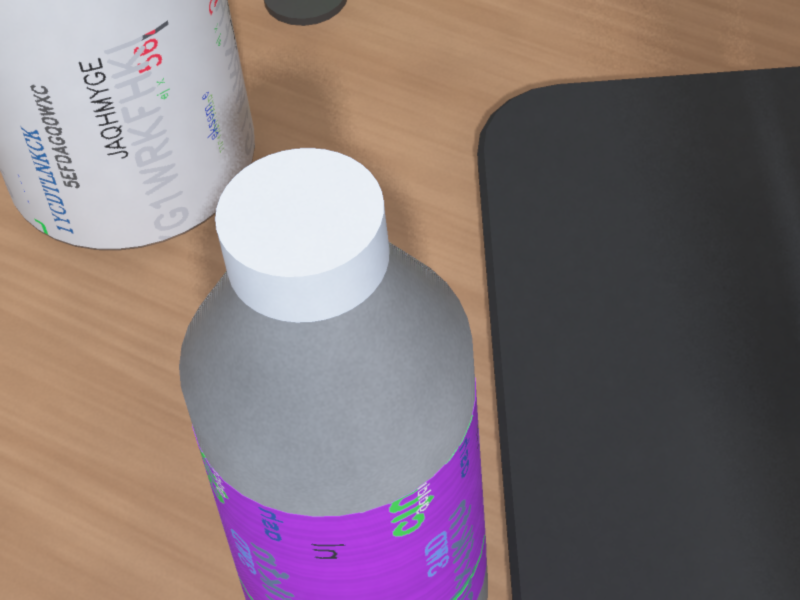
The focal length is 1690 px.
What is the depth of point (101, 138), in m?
0.441
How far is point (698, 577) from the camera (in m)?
0.394
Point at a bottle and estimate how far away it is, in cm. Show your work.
Location: (334, 396)
Opposite edges: (181, 387), (473, 369)
Apparent span = sqrt((473 - 181)^2 + (387 - 369)^2) = 293 px
Actual span: about 5.7 cm
Depth = focal length * actual span / apparent span = 1690 * 5.7 / 293 = 32.9 cm
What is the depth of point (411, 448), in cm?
31.8
